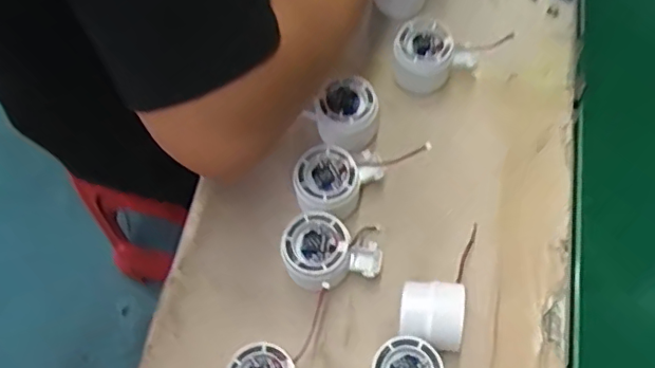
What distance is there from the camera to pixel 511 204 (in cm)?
55.1

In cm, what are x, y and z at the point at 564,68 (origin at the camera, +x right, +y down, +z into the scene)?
(24.1, -11.8, 61.2)

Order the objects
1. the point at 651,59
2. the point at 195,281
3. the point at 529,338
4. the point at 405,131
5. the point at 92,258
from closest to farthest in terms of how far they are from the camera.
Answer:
1. the point at 529,338
2. the point at 195,281
3. the point at 405,131
4. the point at 651,59
5. the point at 92,258

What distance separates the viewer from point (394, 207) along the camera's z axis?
0.573 metres

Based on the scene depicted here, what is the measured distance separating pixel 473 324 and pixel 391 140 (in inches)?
7.87

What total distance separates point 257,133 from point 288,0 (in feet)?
0.297

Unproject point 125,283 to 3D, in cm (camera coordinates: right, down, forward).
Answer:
(-44.0, 21.7, 130.8)

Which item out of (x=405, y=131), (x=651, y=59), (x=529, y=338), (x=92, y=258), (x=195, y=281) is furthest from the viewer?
(x=92, y=258)

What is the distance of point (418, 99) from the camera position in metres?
0.623

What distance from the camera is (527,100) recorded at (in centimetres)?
60.6

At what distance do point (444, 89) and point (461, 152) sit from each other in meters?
0.071

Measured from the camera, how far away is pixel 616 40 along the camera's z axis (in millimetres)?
704

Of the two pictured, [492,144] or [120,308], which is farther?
[120,308]

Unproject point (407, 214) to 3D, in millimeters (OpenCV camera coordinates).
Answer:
(75, 28, 568)

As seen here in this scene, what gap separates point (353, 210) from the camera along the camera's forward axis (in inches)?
21.85

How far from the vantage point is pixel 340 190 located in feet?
1.694

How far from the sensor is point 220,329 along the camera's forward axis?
541 mm

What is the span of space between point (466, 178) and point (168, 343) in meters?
0.316

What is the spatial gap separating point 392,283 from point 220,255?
0.542ft

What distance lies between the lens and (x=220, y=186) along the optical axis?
1.583 ft

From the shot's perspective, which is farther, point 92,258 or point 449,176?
point 92,258

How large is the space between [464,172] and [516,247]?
0.096 meters

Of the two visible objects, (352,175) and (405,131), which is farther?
(405,131)
